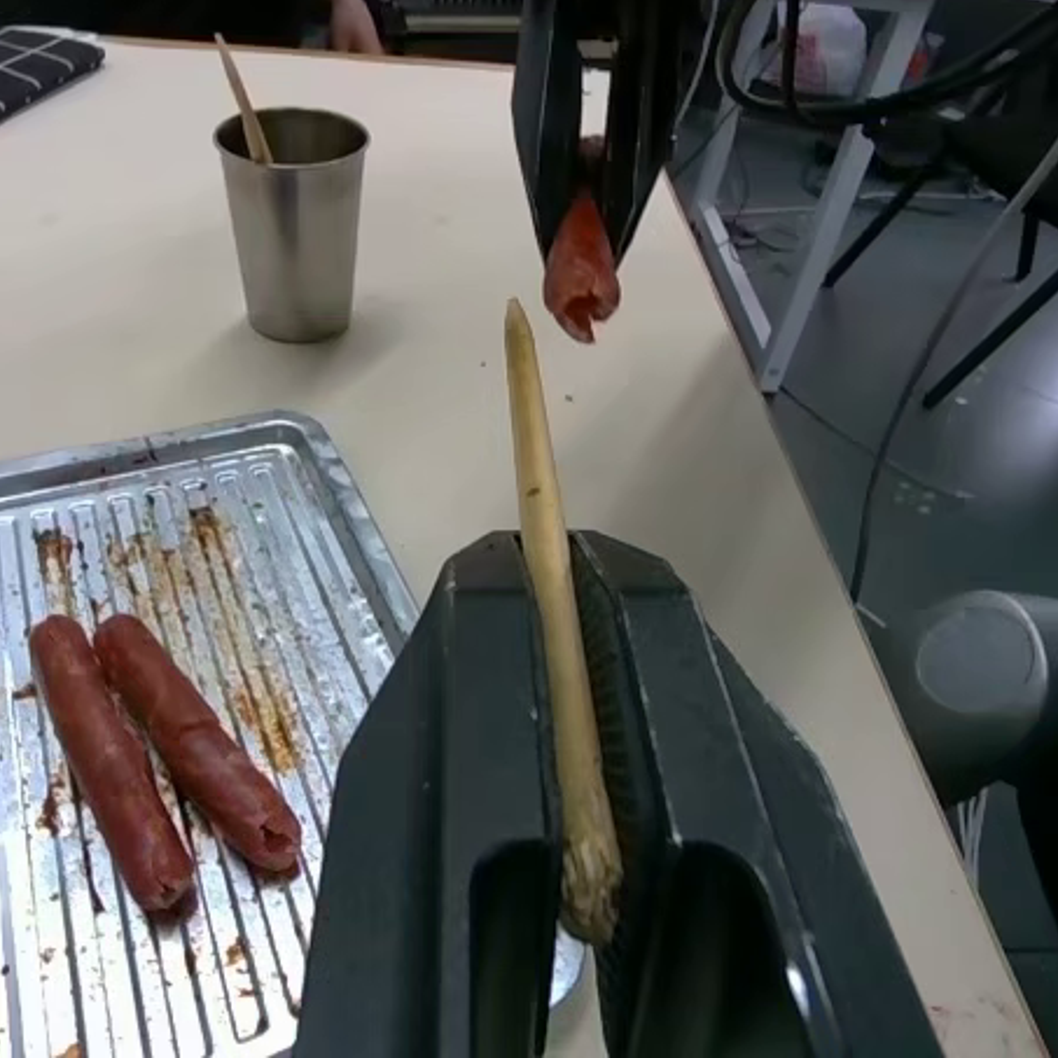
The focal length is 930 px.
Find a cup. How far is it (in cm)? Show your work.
Position in the image: (295, 220)
Opposite edges: (291, 108), (291, 339)
Apparent size = 339 - 108 = 231 px
Actual size: about 9.8 cm
Depth = focal length * actual size / apparent size = 930 * 9.8 / 231 = 39.5 cm
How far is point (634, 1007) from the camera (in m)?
0.065
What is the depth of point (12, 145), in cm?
56.0
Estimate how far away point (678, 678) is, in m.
0.068
